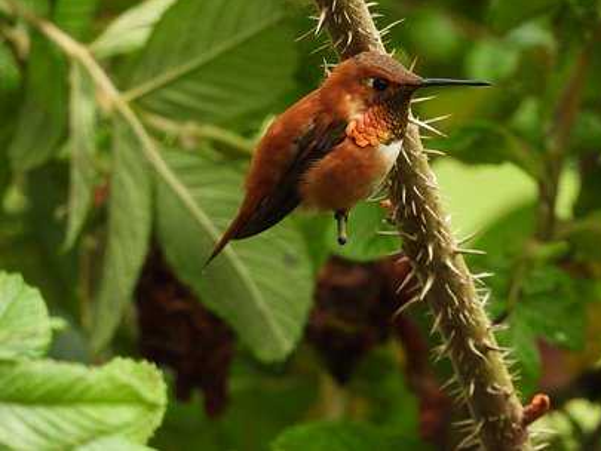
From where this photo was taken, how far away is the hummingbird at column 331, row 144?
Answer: 0.455 metres
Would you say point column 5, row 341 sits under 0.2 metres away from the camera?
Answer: no
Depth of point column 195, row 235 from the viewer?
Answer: 0.669 metres
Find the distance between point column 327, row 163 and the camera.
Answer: 0.453 metres
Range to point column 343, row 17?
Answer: 0.452 metres
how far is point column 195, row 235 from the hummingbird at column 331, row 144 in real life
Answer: 0.219 metres
